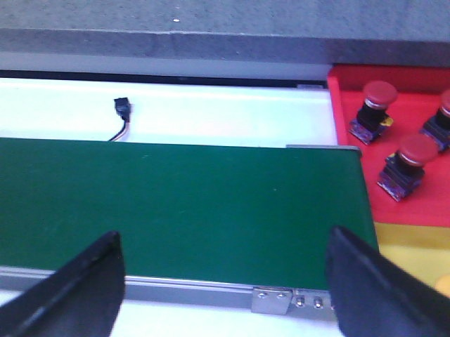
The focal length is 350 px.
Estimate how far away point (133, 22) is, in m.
0.476
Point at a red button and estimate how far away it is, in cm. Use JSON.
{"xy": [380, 93], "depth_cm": 40.1}
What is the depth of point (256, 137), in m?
0.472
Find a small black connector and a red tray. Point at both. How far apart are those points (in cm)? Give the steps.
Small black connector: pixel (122, 104), depth ≈ 49.9 cm
Red tray: pixel (419, 86), depth ≈ 49.0 cm
Difference in the image plane ≈ 42.1 cm
Depth difference = 49.9 − 49.0 = 0.9 cm
Distance = √(difference in the image plane² + depth difference²) = √(42.1² + 0.9²) = 42.1 cm
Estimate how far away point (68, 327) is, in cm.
7.1
